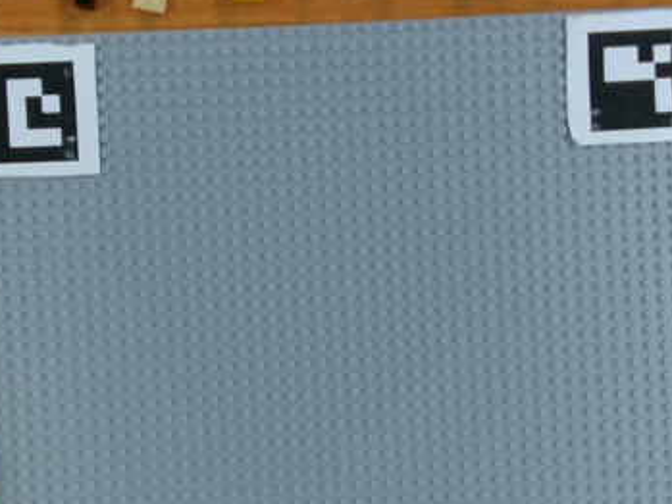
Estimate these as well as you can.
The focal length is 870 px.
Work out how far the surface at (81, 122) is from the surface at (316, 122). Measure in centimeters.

approx. 12 centimeters

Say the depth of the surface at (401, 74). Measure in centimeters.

approx. 45 centimeters

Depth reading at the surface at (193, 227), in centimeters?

approx. 44 centimeters

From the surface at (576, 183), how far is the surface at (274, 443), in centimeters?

approx. 20 centimeters

